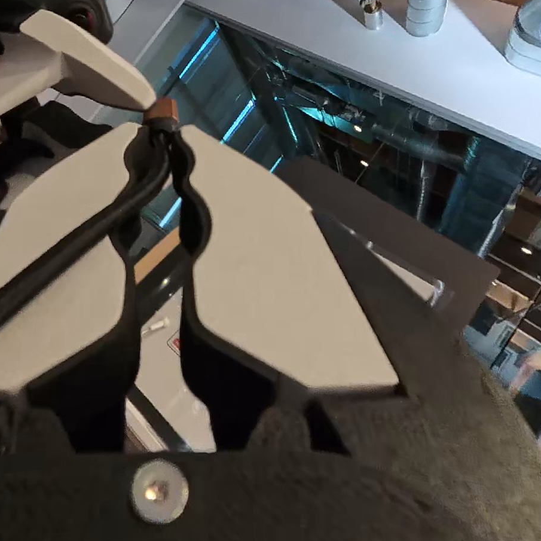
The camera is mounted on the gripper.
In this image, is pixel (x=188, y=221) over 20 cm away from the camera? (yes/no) no
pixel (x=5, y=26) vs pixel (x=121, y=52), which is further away pixel (x=121, y=52)
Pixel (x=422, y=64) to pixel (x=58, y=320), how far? approximately 326.3 cm
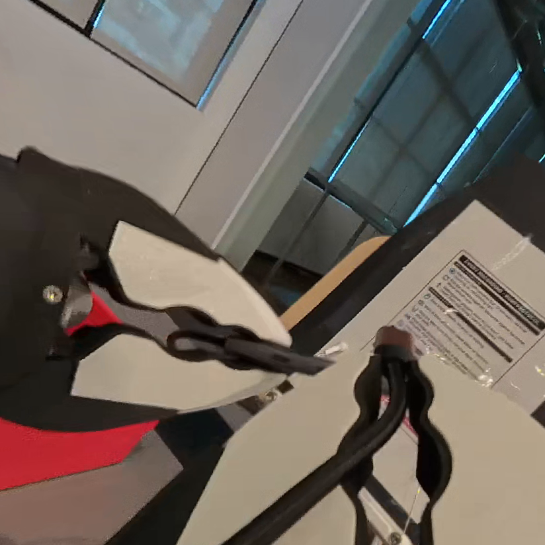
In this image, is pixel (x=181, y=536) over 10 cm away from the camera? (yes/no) no
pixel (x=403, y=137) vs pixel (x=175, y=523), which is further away pixel (x=403, y=137)
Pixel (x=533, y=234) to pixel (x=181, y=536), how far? approximately 54.7 cm
